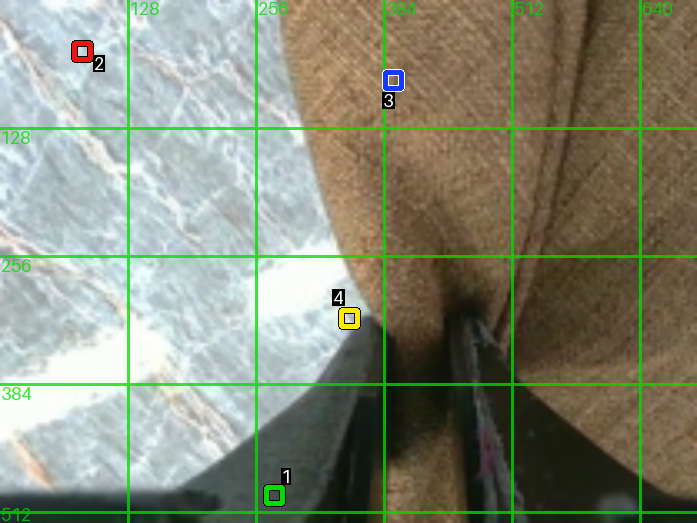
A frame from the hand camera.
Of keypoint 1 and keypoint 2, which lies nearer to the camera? keypoint 1
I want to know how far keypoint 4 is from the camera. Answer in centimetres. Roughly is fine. around 16 cm
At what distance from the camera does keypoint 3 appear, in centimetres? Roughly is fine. around 12 cm
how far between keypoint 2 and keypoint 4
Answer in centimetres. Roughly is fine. around 7 cm
